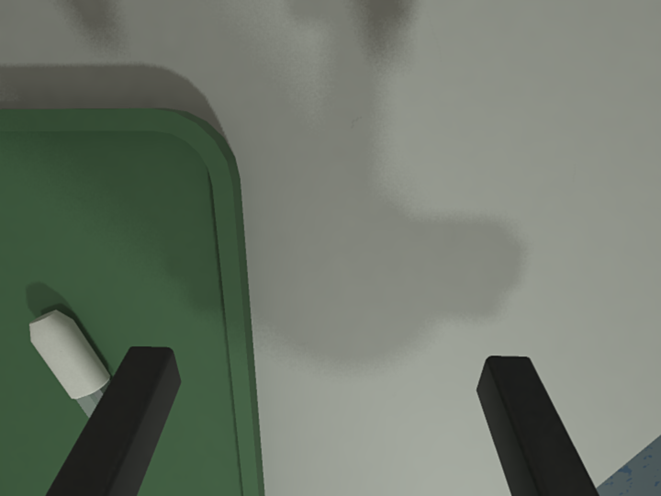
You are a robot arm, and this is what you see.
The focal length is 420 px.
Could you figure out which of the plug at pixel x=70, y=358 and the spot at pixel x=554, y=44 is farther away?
The plug at pixel x=70, y=358 is farther.
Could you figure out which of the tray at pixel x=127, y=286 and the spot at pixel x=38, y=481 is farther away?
The spot at pixel x=38, y=481 is farther.
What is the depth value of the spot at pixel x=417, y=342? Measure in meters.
Around 0.16 m.
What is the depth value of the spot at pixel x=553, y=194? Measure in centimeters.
About 14 cm from the camera.
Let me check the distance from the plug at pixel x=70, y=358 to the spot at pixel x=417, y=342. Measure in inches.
Approximately 5 in.
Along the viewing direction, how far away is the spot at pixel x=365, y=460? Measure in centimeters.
Roughly 18 cm from the viewpoint.
